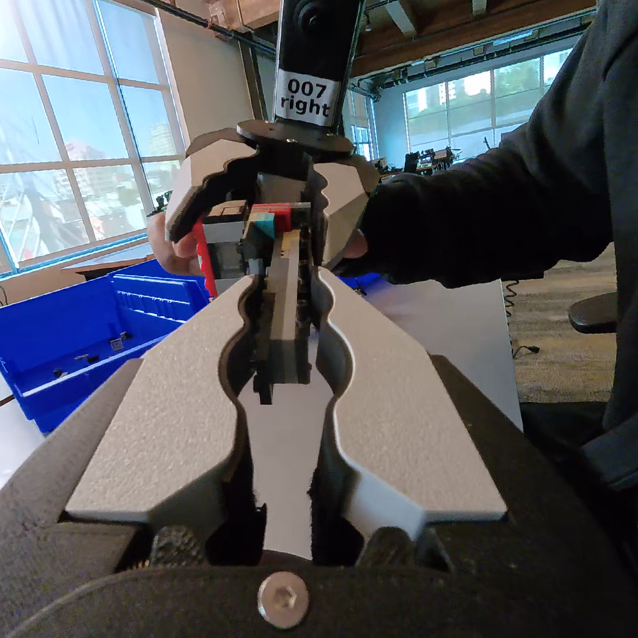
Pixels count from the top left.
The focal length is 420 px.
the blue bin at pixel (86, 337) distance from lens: 26.0 inches
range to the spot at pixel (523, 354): 75.7 inches
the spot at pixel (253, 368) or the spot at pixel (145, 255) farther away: the spot at pixel (145, 255)
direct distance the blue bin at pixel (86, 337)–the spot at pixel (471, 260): 23.6 inches
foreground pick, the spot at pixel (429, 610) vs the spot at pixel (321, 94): the spot at pixel (429, 610)
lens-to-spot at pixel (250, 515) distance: 10.4 inches
